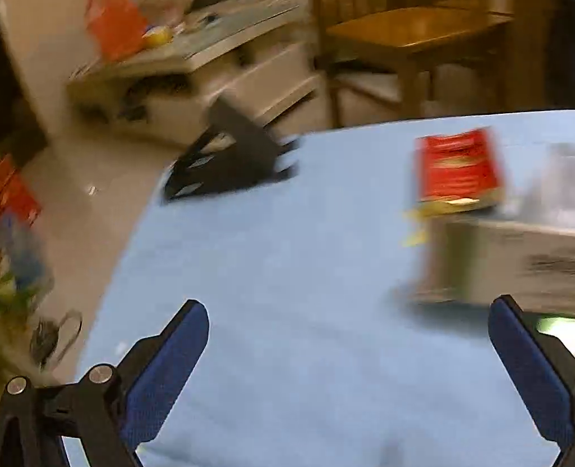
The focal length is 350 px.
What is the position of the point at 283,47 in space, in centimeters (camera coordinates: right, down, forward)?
(-4.4, -79.1, 132.4)

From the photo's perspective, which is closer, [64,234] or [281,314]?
[281,314]

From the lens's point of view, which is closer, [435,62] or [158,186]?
[158,186]

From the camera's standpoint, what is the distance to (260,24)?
1137mm

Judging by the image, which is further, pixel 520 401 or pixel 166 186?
pixel 166 186

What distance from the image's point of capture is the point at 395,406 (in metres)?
0.160

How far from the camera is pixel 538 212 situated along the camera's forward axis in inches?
5.68

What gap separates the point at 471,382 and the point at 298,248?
153mm

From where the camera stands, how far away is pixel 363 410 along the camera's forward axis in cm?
16.4

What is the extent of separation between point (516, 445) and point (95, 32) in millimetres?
1997

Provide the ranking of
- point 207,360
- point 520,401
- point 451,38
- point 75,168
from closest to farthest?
point 520,401 < point 207,360 < point 451,38 < point 75,168

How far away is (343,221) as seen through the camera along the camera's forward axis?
0.264 m

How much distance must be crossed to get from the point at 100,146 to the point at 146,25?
0.830m

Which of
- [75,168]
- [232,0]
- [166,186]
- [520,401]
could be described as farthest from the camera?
[232,0]

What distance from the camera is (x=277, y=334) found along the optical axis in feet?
0.697

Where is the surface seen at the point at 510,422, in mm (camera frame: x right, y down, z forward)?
(109, 102, 130)

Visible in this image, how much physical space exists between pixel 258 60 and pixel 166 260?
1214 millimetres

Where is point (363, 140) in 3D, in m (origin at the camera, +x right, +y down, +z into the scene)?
(0.076, -0.094, 0.334)

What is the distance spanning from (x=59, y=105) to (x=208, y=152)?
292.7 centimetres

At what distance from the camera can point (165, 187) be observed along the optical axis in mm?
368

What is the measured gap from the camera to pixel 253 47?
4.057ft

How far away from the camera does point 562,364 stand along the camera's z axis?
5.9 cm

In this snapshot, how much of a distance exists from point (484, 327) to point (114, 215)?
1.368m
